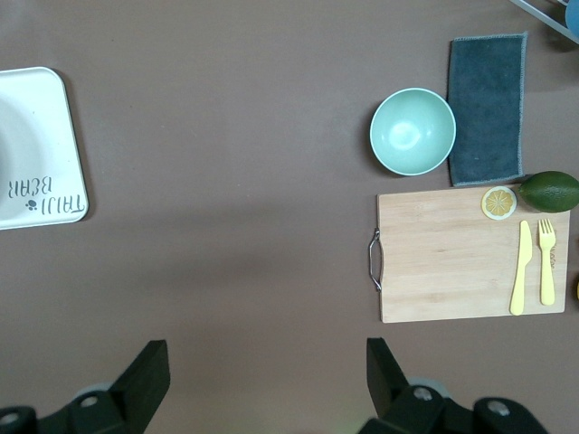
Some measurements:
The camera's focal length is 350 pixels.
How far away does the point at [466, 99] sit from the point where this was shot, in cm? Answer in JSON.
Answer:
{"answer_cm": 57.6}
distance the point at [458, 136] and the point at [195, 401]
[cm] Answer in JSON.
Answer:
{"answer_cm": 69.6}
What's the 3D distance the point at [466, 252] to the point at [19, 156], in cm? Answer in JSON.
Answer:
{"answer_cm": 80.7}
how far the point at [230, 391] from the point at [353, 339]
[cm] Answer in JSON.
Answer:
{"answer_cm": 26.3}
What's the z-distance of the point at [353, 339] from the camera, in cm? Answer in JSON.
Answer:
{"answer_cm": 65.5}
